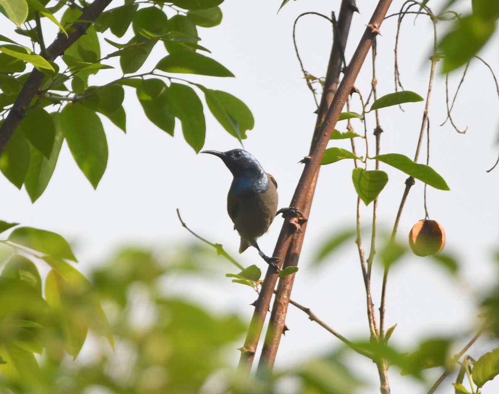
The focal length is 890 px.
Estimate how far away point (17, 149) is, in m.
0.88
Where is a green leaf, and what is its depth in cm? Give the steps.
Location: (43, 165)
Opposite edges: (31, 201), (58, 113)
Apparent size = √((58 - 31)² + (201 - 113)²) = 92 px
Physical size ≈ 9.6 cm
Depth = focal length · physical size / apparent size = 890 · 9.6 / 92 = 92.9 cm
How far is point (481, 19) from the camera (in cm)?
56.3
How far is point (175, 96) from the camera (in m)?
0.91
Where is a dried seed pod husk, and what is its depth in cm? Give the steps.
Location: (426, 238)
Opposite edges: (413, 252), (439, 224)
Apparent size = √((439 - 413)² + (252 - 224)²) = 38 px
Physical size ≈ 3.7 cm
Depth = focal length · physical size / apparent size = 890 · 3.7 / 38 = 86.7 cm
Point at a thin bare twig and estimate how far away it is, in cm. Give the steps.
Location: (409, 181)
Opposite edges: (381, 335), (429, 9)
Apparent size = √((429 - 381)² + (335 - 9)²) = 330 px
Physical size ≈ 31.5 cm
Depth = focal length · physical size / apparent size = 890 · 31.5 / 330 = 85.0 cm
